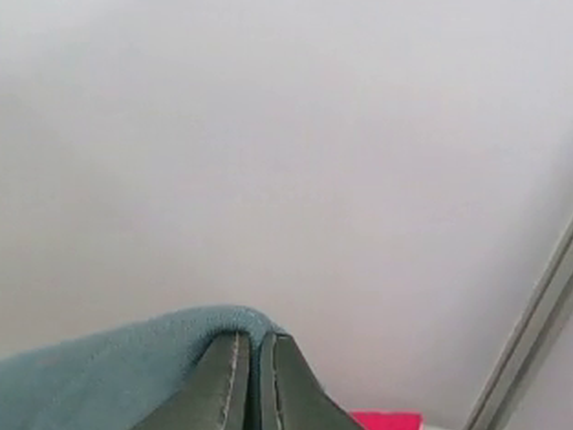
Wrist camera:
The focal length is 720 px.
Prompt: Depth estimate for the surface at x=447, y=282, please. Use centimeters. A rough figure will do. Tell me briefly.
Response: About 74 centimetres.

Prompt: Who's farther from the camera here, the surface at x=339, y=410 or the surface at x=55, y=273? Tell me briefly.
Response: The surface at x=55, y=273 is the more distant one.

Prompt: How much farther from the viewer is the surface at x=235, y=4 than the surface at x=191, y=399? Use centimeters. A rough figure will do. Tell me briefly.
Response: Estimated 50 centimetres.

Prompt: I'm wondering how far the surface at x=447, y=282 is from the surface at x=191, y=399. Use centimeters. A rough figure will do. Tell me briefly.
Response: Close to 66 centimetres.

Prompt: Which is further into the scene, the surface at x=476, y=225 or the surface at x=284, y=21? Tell me briefly.
Response: The surface at x=476, y=225, by depth.

Prompt: Find the real distance, not the image one, between the surface at x=476, y=225 and the surface at x=235, y=4. Use centimeters. A rough figure will do. Tell me briefly.
Response: Close to 31 centimetres.

Prompt: Please estimate how far the surface at x=284, y=21 lies from the surface at x=55, y=273. Use centimeters. A rough figure will do. Tell me briefly.
Response: 36 centimetres

